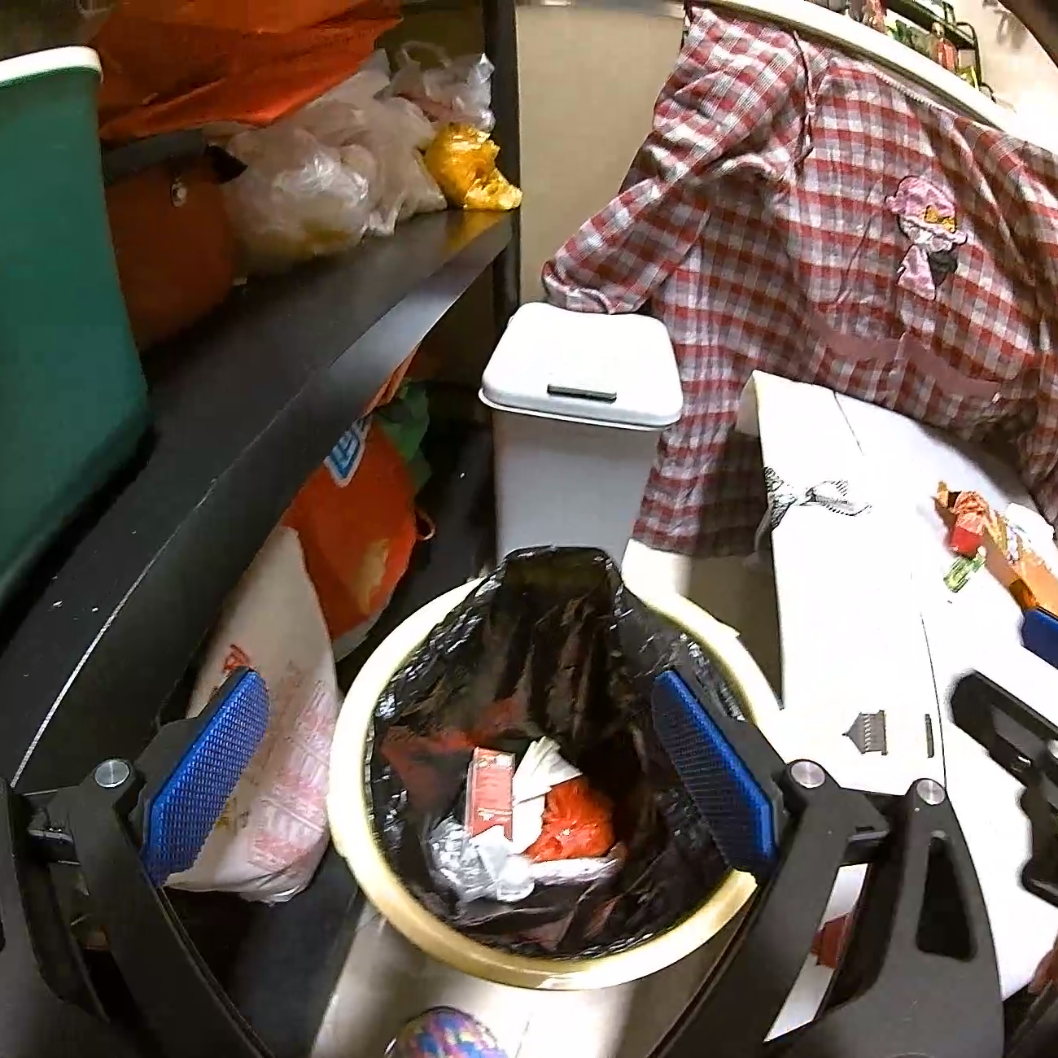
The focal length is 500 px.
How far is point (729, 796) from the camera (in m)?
0.07
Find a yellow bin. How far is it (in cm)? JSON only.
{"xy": [436, 938], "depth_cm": 18.6}
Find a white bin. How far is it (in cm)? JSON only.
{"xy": [581, 391], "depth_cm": 42.6}
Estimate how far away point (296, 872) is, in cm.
29.9
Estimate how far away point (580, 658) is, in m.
0.34
